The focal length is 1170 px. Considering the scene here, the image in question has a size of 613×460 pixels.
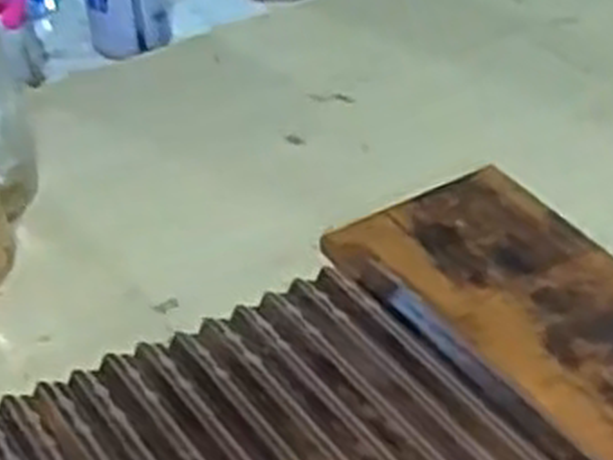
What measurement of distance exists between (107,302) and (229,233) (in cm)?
10.6

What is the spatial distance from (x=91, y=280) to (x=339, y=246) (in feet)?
0.558

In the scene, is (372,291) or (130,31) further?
(130,31)

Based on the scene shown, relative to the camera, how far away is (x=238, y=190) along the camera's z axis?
2.720ft

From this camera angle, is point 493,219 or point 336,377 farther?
point 493,219

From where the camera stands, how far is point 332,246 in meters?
0.712

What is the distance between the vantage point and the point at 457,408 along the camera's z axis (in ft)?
1.891

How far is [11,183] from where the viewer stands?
79.4 centimetres

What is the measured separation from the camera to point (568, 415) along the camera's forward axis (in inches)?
23.87

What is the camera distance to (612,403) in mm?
606

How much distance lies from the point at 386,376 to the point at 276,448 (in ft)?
0.245

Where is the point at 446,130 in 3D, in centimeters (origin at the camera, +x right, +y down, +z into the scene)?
(10.0, -7.1, 83.6)

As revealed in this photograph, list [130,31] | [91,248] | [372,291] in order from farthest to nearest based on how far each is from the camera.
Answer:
[130,31]
[91,248]
[372,291]

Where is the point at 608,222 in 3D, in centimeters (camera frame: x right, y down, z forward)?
(19.1, -0.5, 73.2)

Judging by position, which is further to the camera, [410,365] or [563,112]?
[563,112]

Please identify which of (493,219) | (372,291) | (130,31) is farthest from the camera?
(130,31)

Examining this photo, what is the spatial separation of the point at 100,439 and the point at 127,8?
1.630 feet

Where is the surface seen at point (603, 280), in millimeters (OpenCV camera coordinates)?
(174, 30, 681)

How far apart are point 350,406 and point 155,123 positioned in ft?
1.192

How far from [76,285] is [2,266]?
0.048 meters

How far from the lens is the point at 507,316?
2.197ft

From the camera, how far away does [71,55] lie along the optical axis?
3.294 feet

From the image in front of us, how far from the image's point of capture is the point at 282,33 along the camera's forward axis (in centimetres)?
94.3
